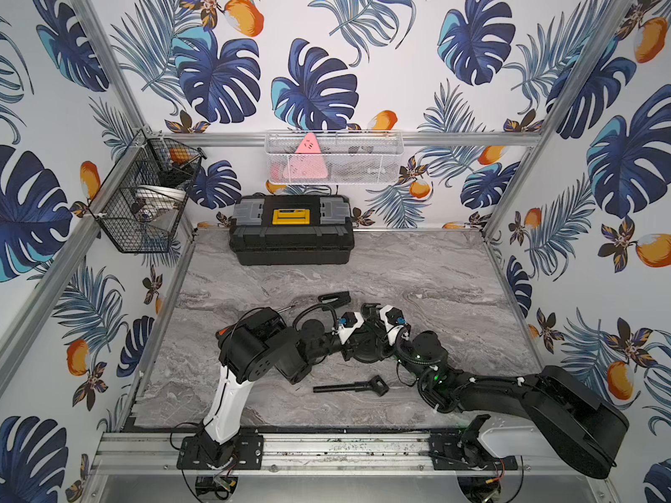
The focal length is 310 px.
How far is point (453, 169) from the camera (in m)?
1.058
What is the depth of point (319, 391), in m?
0.852
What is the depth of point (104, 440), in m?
0.787
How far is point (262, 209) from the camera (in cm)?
105.8
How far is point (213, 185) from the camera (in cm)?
110.5
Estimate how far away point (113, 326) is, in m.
0.826
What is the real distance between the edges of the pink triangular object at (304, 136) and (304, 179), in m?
0.122
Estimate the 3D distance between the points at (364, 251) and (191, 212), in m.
0.687
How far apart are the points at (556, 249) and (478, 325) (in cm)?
30.8
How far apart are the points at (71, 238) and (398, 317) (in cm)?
73.0
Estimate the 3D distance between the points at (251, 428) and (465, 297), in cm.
76.8
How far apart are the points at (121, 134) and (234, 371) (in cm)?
74.3
